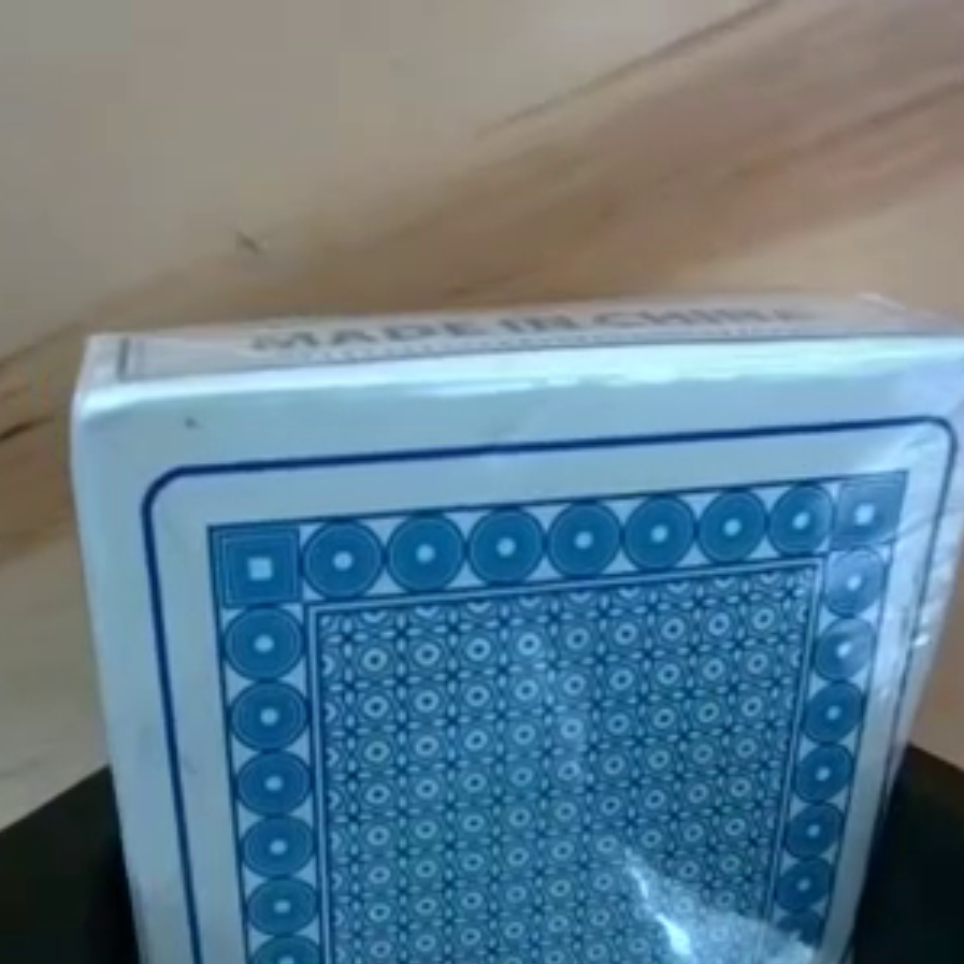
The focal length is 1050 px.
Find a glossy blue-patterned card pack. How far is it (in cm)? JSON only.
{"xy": [523, 552], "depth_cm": 6.6}
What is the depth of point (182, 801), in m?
0.070
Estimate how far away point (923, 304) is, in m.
0.089
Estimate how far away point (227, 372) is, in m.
0.060
